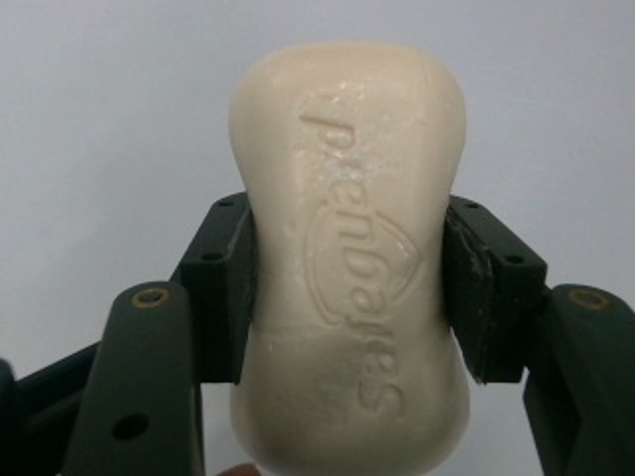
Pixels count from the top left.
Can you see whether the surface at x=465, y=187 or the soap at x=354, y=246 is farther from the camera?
The surface at x=465, y=187.
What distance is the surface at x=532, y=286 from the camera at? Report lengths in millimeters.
69 mm.
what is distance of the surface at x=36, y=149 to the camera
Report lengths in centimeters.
17.2 cm.
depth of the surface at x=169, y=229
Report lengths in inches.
6.6 in.
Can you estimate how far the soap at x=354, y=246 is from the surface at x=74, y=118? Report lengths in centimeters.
15.4 cm.
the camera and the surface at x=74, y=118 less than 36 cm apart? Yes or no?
Yes.
